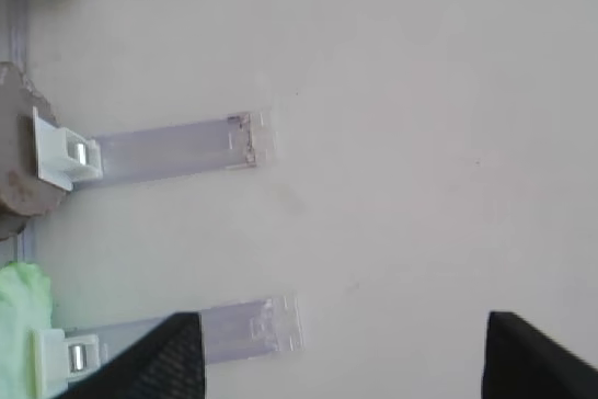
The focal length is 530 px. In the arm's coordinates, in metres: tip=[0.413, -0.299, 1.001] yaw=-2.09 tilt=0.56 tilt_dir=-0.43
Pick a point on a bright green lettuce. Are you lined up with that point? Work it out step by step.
Bright green lettuce: pixel (21, 298)
Where the gripper would land: (359, 337)
Gap right in the image: about -0.175 m
Gap up in the image: about 0.020 m
Image right, in the arm's axes = (cos(yaw), sin(yaw)) = (cos(-2.09), sin(-2.09)) = (-0.496, -0.868)
Image up, in the arm's axes = (-sin(yaw), cos(yaw)) = (0.868, -0.496)
Move = gap right * image right + gap up * image up = -0.175 * (-0.496, -0.868) + 0.020 * (0.868, -0.496) = (0.104, 0.142) m
New position = tip + move = (0.413, -0.299) + (0.104, 0.142) = (0.517, -0.157) m
Distance to move = sqrt(0.104^2 + 0.142^2) = 0.176 m
Lined up (within 0.02 m)? 0.176 >= 0.02, so no
